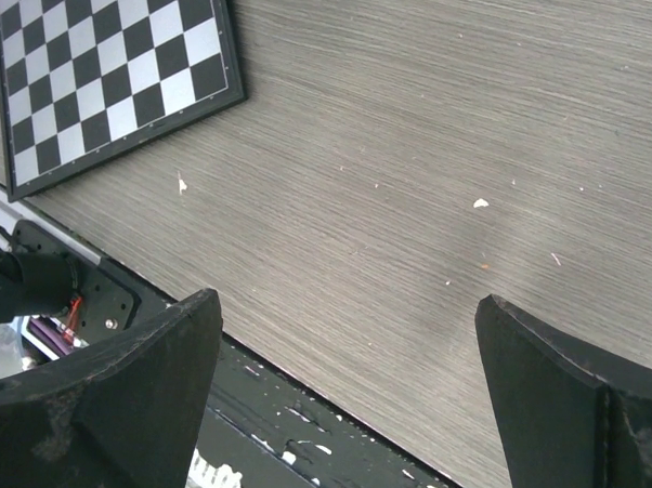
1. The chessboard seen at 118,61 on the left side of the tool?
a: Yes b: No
a
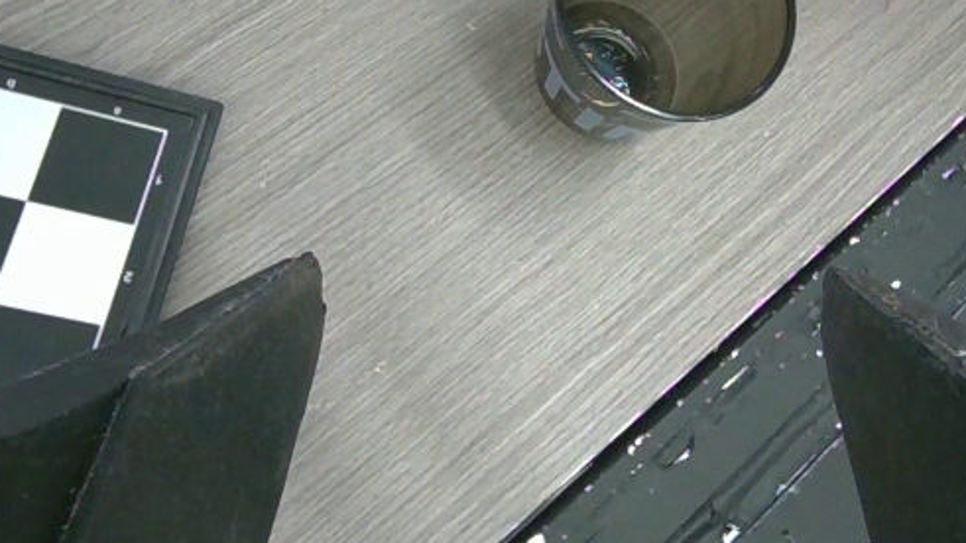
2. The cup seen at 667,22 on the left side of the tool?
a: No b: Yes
a
